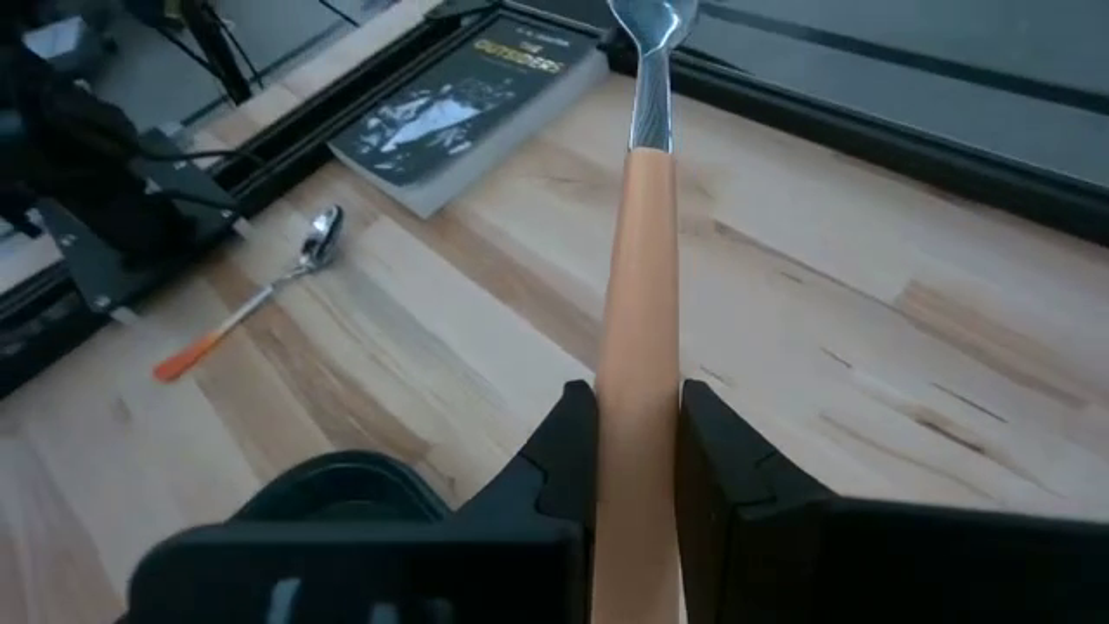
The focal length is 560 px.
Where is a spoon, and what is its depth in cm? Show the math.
Pixel: (321, 243)
Endpoints: (172, 380), (342, 222)
Apparent size = sqrt((342 - 172)^2 + (380 - 222)^2) = 232 px
True size ≈ 16.5 cm
Distance from the camera = focal length * true size / apparent size = 560 * 16.5 / 232 = 39.8 cm
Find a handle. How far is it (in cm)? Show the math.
Pixel: (636, 370)
Endpoints: (596, 385), (678, 386)
Apparent size = sqrt((678 - 596)^2 + (386 - 385)^2) = 82 px
True size ≈ 1.5 cm
Distance from the camera = focal length * true size / apparent size = 560 * 1.5 / 82 = 10.2 cm
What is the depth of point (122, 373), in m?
0.410
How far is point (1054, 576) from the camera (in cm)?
3.4
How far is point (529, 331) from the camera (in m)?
0.353
